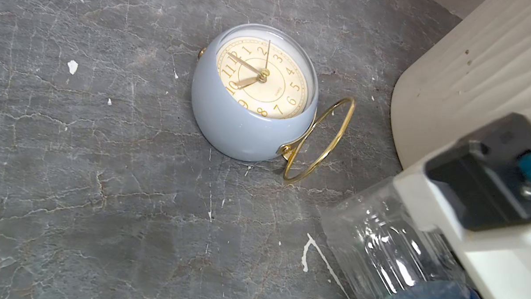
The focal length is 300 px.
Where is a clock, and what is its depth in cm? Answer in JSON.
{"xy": [246, 121], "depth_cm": 18.0}
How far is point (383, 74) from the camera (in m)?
0.316
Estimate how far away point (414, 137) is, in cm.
26.1
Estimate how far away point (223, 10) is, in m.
0.270
